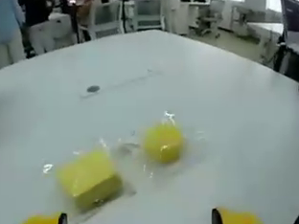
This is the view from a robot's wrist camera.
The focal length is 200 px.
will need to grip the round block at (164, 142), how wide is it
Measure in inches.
2.9 inches
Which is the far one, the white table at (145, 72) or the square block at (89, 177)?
The white table
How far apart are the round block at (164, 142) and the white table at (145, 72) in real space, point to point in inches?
15.8 inches
